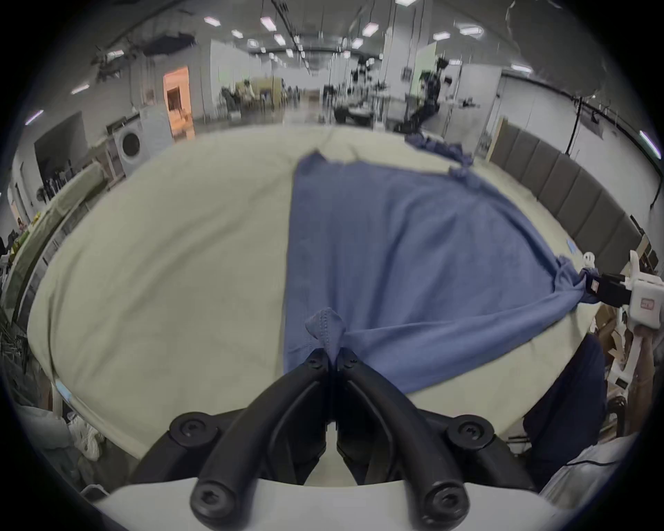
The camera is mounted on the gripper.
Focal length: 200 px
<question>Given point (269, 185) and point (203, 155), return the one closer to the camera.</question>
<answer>point (269, 185)</answer>
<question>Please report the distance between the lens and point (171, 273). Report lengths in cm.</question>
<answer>17.2</answer>
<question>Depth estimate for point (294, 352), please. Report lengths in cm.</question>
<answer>13.8</answer>
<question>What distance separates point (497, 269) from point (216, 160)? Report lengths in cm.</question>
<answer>63.5</answer>
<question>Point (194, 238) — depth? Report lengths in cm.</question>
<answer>21.1</answer>
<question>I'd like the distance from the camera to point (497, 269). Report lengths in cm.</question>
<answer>21.9</answer>
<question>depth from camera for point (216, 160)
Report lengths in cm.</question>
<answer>40.5</answer>
